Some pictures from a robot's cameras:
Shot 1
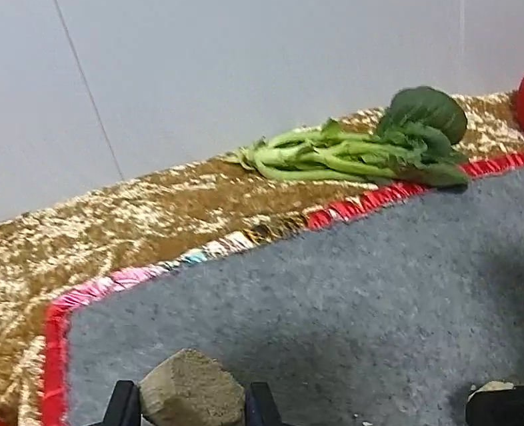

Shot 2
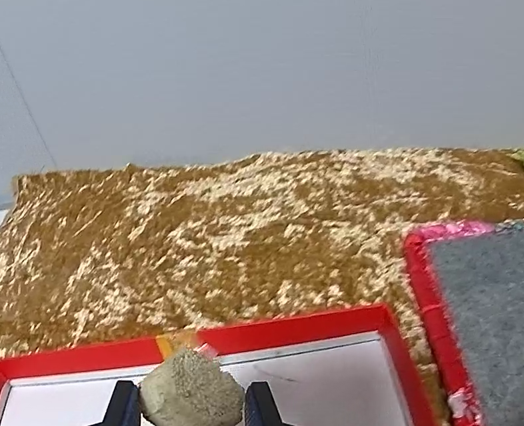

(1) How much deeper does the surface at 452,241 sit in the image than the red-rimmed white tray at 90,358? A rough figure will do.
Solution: About 0.05m.
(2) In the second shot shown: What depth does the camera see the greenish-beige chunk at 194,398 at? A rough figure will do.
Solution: About 0.10m.
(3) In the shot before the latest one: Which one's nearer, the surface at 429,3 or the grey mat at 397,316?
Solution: The grey mat at 397,316.
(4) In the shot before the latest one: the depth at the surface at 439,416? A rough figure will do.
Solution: About 0.17m.
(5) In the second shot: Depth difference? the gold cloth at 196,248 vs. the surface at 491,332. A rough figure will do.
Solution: About 0.09m.
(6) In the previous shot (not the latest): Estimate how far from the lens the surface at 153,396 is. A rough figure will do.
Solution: About 0.10m.
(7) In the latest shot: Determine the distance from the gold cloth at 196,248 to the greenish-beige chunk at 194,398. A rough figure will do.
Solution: About 0.21m.
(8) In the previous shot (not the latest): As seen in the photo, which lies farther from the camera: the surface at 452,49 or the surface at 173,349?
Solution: The surface at 452,49.
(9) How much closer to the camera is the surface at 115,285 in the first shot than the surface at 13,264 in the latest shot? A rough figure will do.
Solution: 0.09m.
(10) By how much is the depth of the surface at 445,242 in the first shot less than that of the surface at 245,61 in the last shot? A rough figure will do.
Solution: 0.10m.
